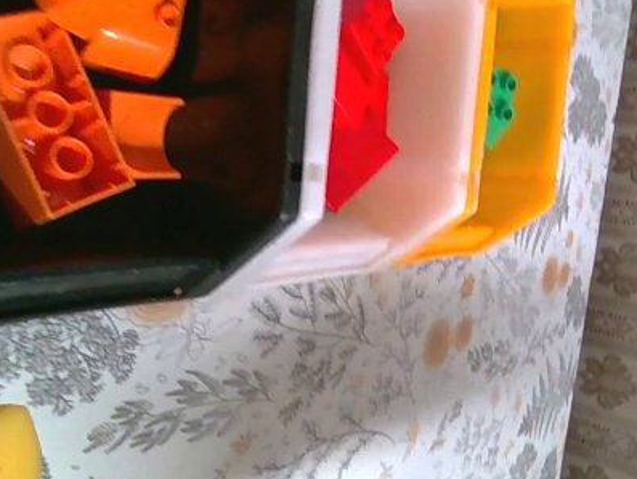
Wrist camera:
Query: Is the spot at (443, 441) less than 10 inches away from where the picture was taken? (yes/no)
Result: no
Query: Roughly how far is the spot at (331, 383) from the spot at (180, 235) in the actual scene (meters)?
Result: around 0.172 meters
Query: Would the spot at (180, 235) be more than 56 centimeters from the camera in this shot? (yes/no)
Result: no
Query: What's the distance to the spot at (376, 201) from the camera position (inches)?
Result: around 13.3 inches
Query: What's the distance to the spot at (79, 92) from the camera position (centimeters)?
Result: around 20.7 centimeters
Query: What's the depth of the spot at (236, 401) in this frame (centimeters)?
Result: around 32.8 centimeters
